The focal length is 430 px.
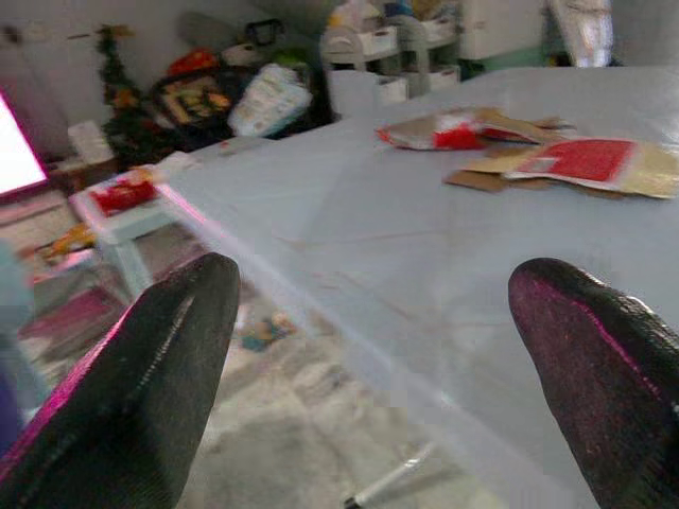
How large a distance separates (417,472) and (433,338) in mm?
797

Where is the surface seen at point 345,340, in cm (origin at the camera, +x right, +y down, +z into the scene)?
(0.3, 5.3, 24.9)

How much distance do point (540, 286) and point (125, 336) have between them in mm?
78

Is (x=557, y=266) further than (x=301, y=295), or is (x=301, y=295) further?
(x=301, y=295)

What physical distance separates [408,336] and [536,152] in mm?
262

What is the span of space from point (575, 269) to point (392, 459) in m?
0.960

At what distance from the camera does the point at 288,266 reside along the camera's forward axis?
0.314 m

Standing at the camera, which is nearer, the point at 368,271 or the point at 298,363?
the point at 368,271

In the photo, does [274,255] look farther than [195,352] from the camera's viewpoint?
Yes

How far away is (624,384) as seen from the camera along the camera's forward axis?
64mm

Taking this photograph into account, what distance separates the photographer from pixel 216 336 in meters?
0.086

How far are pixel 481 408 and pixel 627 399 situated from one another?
13.1 centimetres

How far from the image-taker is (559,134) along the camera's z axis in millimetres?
438

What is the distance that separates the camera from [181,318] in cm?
7.0

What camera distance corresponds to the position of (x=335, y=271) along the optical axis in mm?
297

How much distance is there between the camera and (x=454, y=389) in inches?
7.68

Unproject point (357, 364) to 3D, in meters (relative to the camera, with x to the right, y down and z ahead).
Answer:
(0.010, 0.066, 0.245)

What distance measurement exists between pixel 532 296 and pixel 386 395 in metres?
0.153

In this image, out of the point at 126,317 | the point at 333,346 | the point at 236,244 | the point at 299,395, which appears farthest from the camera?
the point at 299,395

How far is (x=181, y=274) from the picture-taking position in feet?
0.278

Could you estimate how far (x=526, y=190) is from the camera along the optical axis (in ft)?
1.177

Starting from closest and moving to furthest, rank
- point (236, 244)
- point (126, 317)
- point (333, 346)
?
point (126, 317)
point (333, 346)
point (236, 244)

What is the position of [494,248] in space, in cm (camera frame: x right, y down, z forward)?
(10.5, 0.0, 29.1)
